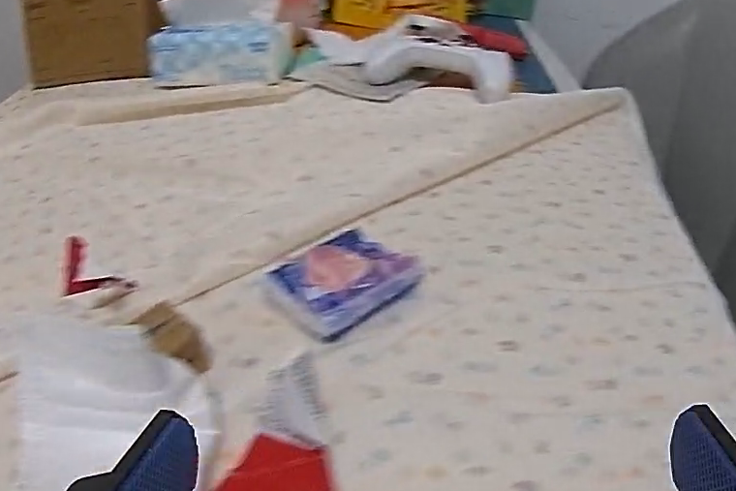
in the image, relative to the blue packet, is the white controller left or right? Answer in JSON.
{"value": "right"}

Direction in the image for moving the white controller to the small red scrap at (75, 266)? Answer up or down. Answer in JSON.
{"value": "down"}

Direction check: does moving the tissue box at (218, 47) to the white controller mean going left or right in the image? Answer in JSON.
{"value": "right"}

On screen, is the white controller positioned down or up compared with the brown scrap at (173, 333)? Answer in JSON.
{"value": "up"}

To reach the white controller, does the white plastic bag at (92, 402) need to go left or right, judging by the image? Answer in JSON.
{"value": "right"}

